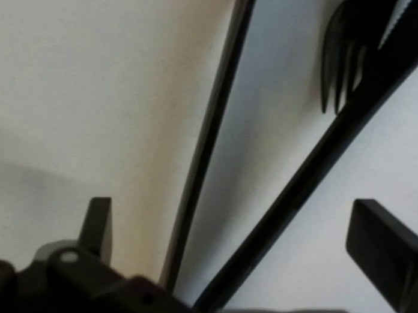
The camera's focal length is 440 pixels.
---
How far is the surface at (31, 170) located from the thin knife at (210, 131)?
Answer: 0.077 m or so.
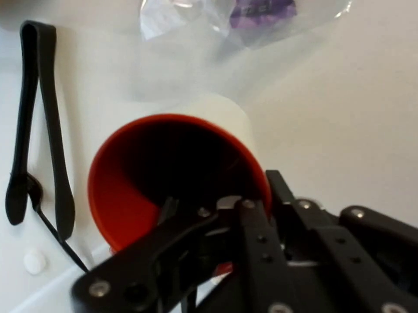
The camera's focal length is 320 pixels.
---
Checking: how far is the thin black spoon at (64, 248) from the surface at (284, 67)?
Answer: Straight line: 0.302 m.
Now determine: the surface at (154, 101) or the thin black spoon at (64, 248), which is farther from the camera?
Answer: The thin black spoon at (64, 248) is the farther one.
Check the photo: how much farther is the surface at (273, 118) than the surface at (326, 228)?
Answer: Approximately 0.155 m.
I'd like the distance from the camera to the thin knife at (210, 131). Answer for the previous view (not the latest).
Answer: Somewhere near 0.189 m.
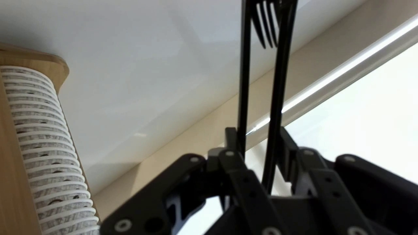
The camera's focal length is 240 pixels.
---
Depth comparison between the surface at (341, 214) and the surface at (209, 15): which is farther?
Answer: the surface at (209, 15)
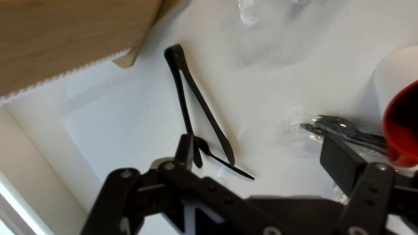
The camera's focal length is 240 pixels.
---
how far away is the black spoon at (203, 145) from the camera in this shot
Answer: It's roughly 0.452 m from the lens.
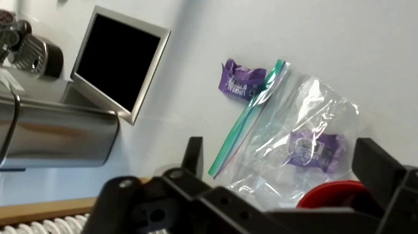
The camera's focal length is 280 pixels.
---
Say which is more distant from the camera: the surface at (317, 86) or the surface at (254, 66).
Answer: The surface at (254, 66), it's more distant.
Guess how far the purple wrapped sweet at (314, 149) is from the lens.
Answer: Looks like 0.294 m.
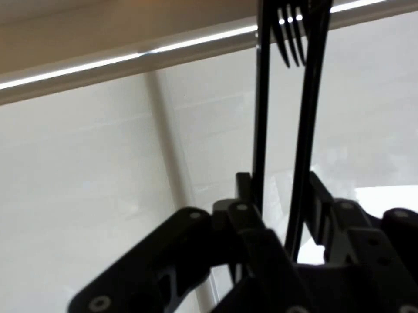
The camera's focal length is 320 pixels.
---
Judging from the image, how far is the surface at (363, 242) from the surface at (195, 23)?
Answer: Approximately 0.758 m.
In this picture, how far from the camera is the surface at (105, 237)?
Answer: The surface at (105, 237) sits about 0.817 m away.
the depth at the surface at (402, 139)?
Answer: Roughly 0.774 m from the viewpoint.
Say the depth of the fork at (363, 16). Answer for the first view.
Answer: Around 0.189 m.
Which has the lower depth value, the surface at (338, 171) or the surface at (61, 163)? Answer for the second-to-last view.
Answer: I'd say the surface at (338, 171).
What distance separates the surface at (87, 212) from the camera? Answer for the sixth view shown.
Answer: Close to 0.813 m.
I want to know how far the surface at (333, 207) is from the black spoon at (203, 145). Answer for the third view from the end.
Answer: Estimated: 0.366 m.
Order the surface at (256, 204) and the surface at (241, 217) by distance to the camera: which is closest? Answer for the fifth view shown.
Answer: The surface at (241, 217) sits closer.
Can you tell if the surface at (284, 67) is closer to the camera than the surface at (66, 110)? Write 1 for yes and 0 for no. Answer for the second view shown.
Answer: 1
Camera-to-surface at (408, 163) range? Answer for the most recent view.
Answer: It's 0.777 m away.
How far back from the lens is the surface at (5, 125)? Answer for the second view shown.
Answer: It's 0.367 m away.
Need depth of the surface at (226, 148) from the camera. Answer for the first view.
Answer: Looks like 0.193 m.
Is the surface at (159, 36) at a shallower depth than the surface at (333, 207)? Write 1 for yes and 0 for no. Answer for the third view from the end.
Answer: 0
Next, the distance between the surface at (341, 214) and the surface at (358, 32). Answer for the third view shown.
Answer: Estimated: 0.771 m.
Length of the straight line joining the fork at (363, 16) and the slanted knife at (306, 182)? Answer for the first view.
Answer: The distance is about 0.072 m.
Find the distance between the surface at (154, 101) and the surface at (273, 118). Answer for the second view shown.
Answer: It's about 0.110 m.
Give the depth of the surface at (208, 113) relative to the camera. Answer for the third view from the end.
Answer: Looks like 0.404 m.
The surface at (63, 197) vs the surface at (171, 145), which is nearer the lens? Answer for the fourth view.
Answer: The surface at (171, 145) sits closer.
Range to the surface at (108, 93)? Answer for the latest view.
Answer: 0.819 m, roughly.
